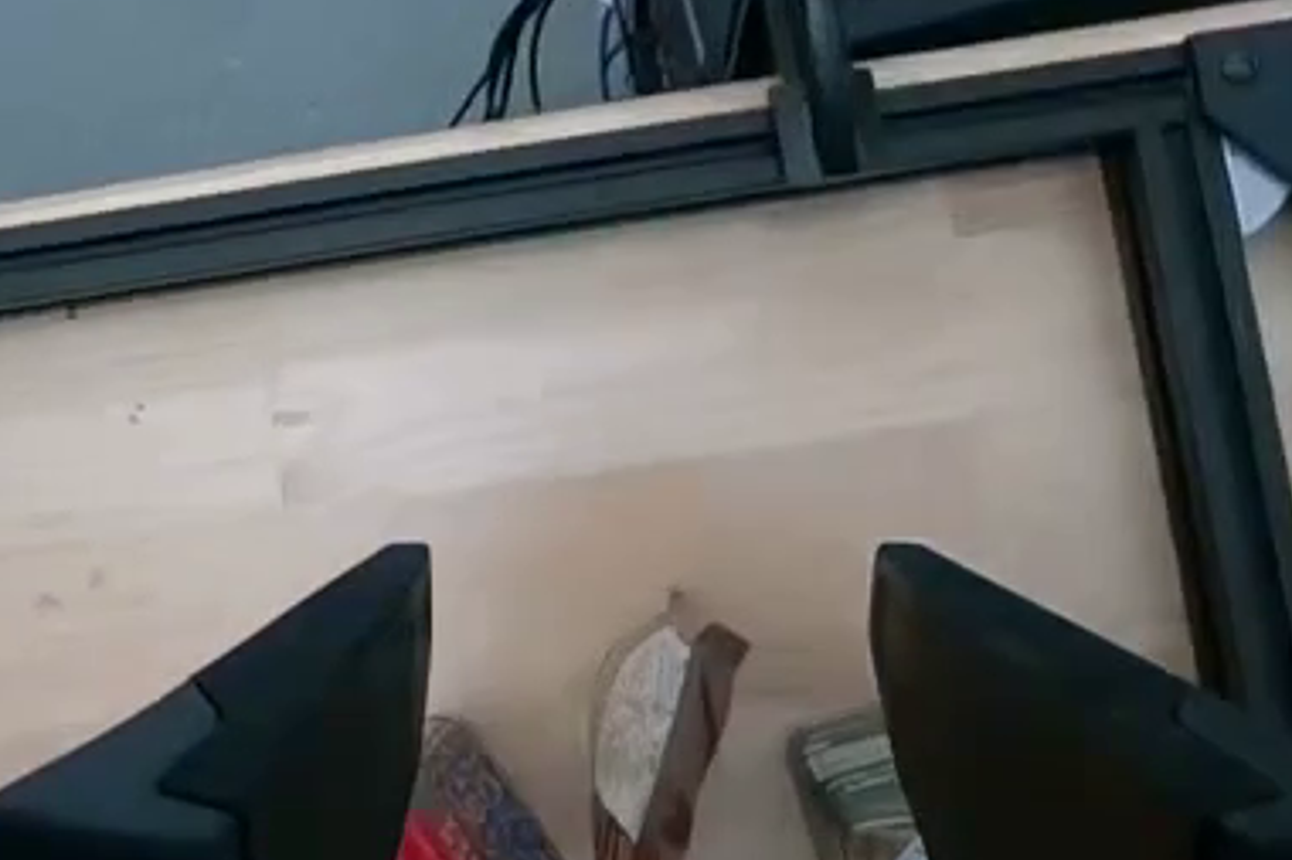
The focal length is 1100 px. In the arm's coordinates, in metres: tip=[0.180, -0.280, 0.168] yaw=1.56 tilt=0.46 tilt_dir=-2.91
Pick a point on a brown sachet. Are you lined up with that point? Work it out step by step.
Brown sachet: pixel (681, 688)
Where the gripper would land: (666, 524)
Gap right in the image ≈ 0.003 m
Gap up in the image ≈ -0.023 m
Image right, in the arm's axes = (cos(yaw), sin(yaw)) = (cos(1.56), sin(1.56)) = (0.011, 1.000)
Image up, in the arm's axes = (-sin(yaw), cos(yaw)) = (-1.000, 0.011)
Move = gap right × image right + gap up × image up = 0.003 × (0.011, 1.000) + (-0.023) × (-1.000, 0.011) = (0.023, 0.003) m
Target = tip + move = (0.180, -0.280) + (0.023, 0.003) = (0.203, -0.277) m
Length of the move = √(0.023² + 0.003²) = 0.023 m
Lined up (within 0.02 m)? 0.023 ≥ 0.02, so no
